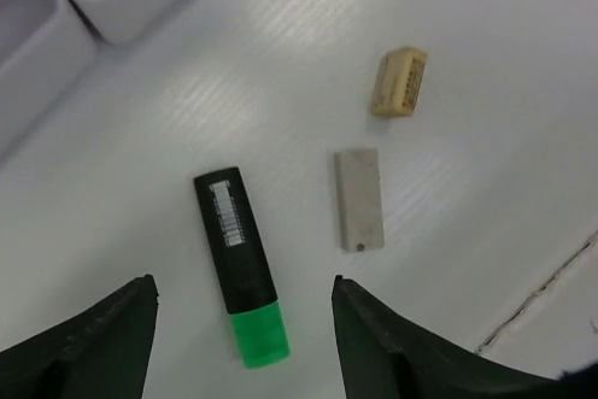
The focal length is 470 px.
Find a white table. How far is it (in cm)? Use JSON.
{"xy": [500, 48], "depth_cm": 25.8}
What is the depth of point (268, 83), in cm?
24.3
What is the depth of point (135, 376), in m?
0.128
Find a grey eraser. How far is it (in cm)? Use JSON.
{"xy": [359, 199], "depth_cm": 25.0}
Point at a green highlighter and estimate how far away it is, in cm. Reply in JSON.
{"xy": [241, 271], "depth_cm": 24.0}
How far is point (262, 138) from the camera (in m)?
0.246
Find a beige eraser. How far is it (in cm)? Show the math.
Pixel: (400, 82)
Opposite edges: (390, 116), (406, 46)
Apparent span = √((406 − 390)² + (116 − 46)²) = 72 px
Actual span ≈ 3.4 cm
Depth = focal length × actual span ÷ apparent span = 470 × 3.4 ÷ 72 = 22.2 cm
